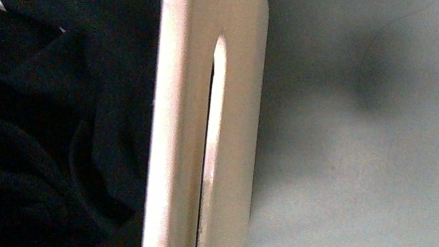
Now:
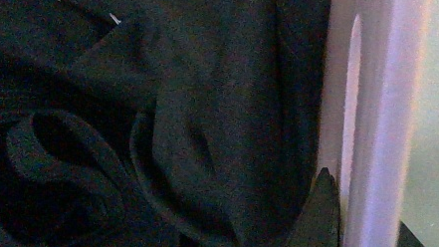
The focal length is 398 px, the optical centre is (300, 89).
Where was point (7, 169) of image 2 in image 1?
out of view
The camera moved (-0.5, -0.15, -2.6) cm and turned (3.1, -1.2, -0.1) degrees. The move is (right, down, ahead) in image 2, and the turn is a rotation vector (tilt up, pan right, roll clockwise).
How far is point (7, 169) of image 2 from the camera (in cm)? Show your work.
In image 1: out of view, so can't triangulate
Depth by eye ≈ 19.4 cm
